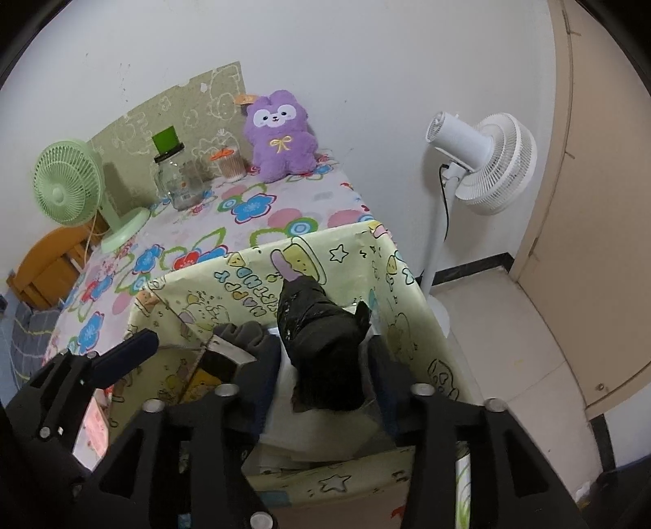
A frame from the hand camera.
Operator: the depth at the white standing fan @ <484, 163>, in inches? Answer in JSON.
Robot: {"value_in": 17.7}
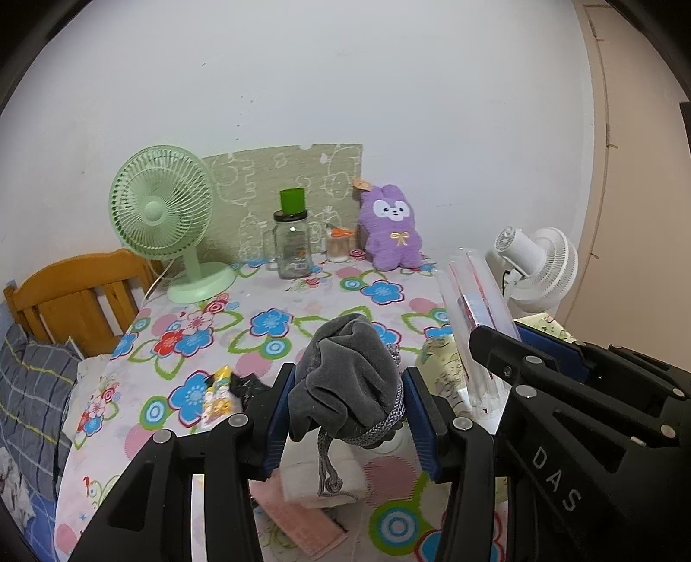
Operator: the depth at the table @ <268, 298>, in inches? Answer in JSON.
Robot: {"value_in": 19.5}
